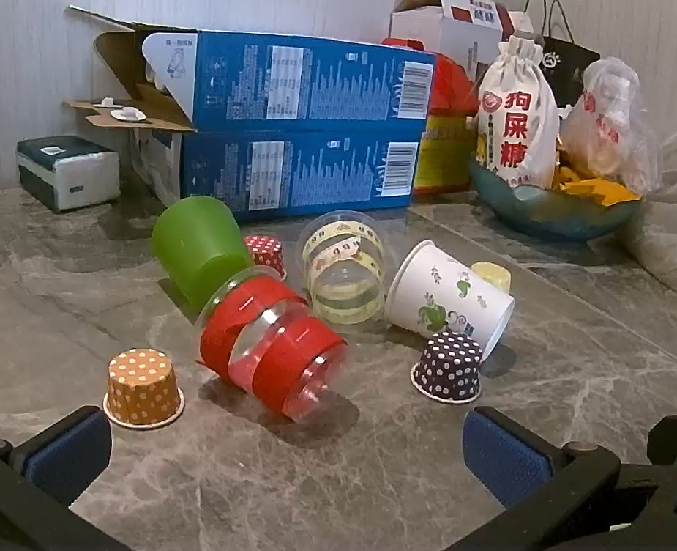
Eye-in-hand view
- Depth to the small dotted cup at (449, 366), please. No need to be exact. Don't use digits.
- Three hundred thirty-nine millimetres
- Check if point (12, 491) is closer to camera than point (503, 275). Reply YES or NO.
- YES
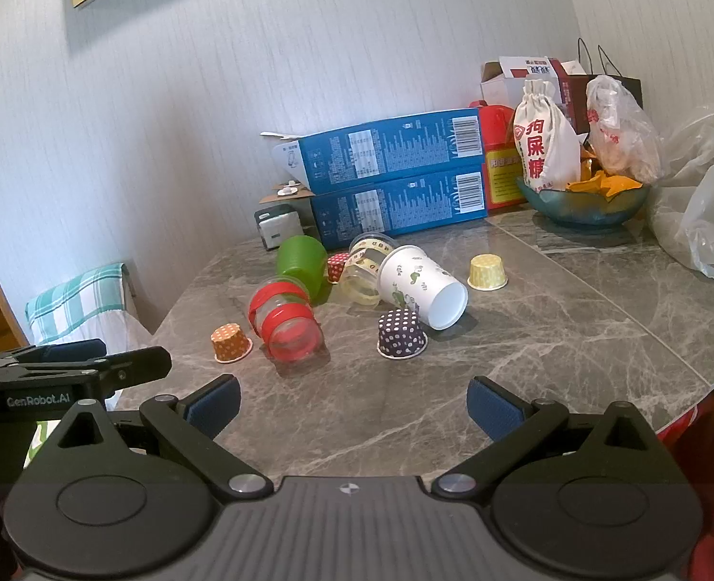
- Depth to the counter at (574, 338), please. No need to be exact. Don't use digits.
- Two hundred eighty-four millimetres
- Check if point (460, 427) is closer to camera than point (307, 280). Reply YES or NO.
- YES
